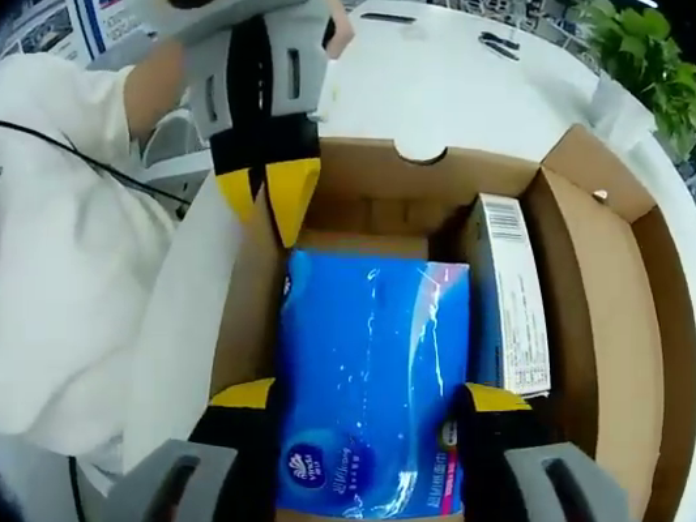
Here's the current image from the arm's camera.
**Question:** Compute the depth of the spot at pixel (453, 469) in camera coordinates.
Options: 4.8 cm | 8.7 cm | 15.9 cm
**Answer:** 8.7 cm

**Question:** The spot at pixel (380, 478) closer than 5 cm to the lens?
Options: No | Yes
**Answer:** No

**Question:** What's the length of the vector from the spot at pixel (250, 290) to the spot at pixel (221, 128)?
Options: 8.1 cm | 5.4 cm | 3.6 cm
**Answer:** 8.1 cm

